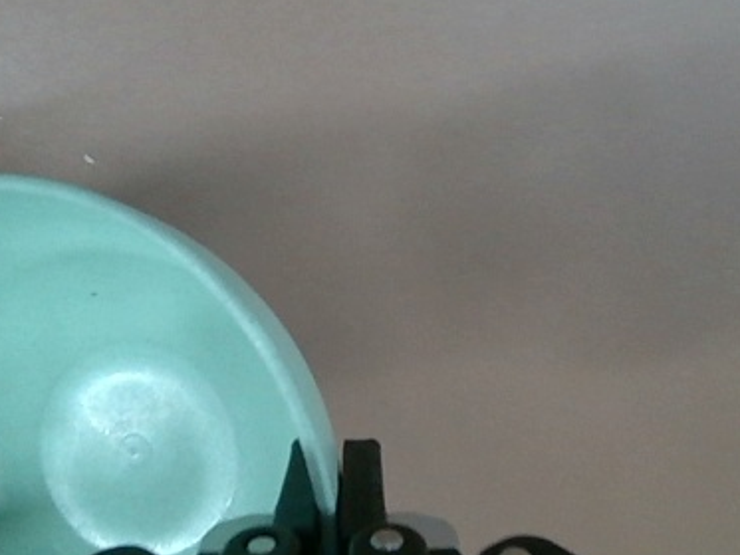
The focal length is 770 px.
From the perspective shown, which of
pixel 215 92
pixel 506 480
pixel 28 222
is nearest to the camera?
pixel 28 222

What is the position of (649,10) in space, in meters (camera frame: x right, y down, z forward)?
(0.115, -0.109, 0.302)

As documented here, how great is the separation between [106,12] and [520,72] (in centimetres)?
18.2

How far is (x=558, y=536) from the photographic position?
376 mm

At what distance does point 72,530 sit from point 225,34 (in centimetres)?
20.7

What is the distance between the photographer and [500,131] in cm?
32.4

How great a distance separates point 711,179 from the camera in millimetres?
321

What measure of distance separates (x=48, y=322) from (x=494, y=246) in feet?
0.655

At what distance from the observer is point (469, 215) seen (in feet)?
1.104

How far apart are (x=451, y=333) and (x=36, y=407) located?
0.636 ft

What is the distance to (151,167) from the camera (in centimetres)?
35.0

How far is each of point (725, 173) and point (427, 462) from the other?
18.9 centimetres

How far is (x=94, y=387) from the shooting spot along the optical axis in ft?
0.676

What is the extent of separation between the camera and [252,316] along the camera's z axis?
0.150 meters

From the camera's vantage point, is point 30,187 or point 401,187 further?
point 401,187

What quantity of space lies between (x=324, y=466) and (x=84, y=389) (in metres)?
0.091

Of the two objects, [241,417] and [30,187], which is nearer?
[30,187]

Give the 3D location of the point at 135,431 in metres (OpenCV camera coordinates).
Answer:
(-0.061, 0.040, 0.208)

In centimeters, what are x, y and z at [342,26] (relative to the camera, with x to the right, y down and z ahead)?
(-1.2, -10.7, 31.8)

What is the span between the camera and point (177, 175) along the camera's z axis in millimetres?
350

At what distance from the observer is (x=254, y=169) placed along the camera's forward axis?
1.131 feet

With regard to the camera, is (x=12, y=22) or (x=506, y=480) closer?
(x=12, y=22)

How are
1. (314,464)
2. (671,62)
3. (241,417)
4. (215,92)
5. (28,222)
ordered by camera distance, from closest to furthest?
(314,464) → (28,222) → (241,417) → (671,62) → (215,92)
